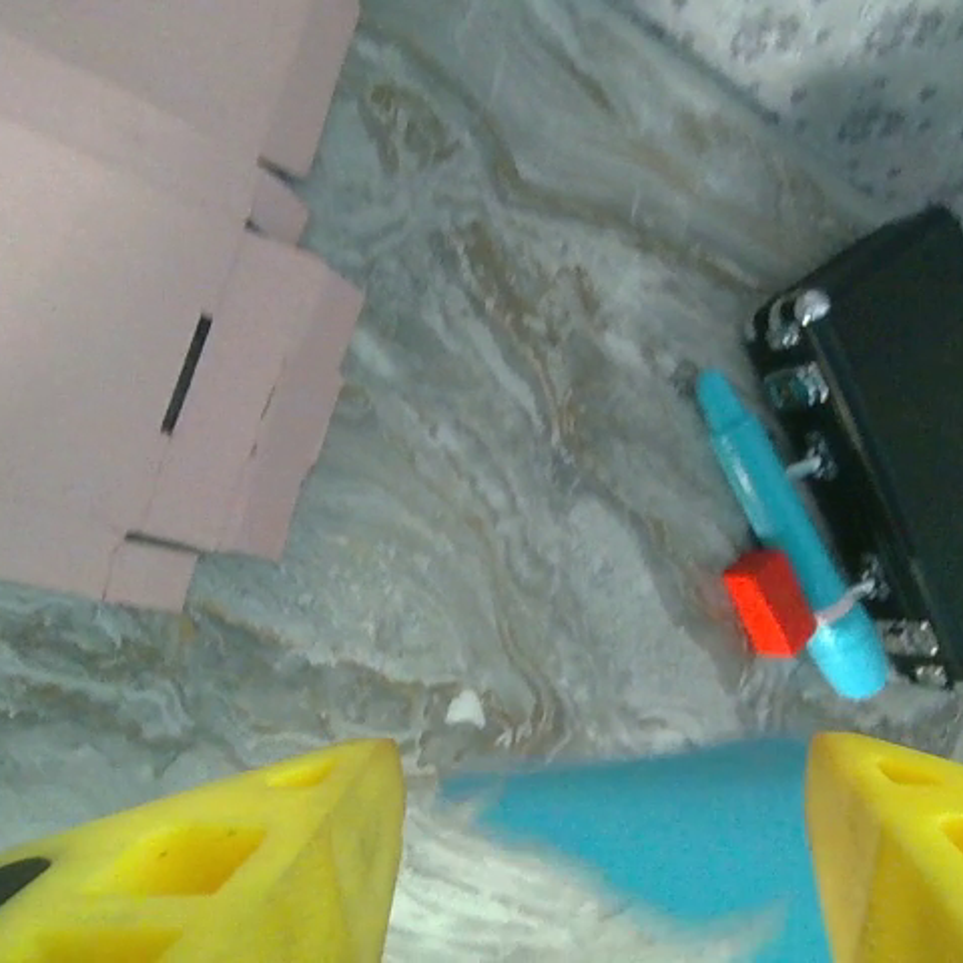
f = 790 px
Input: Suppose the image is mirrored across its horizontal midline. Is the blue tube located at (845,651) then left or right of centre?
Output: right
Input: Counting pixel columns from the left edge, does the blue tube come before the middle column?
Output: no
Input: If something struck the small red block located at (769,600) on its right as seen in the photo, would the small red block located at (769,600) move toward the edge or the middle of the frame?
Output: the middle
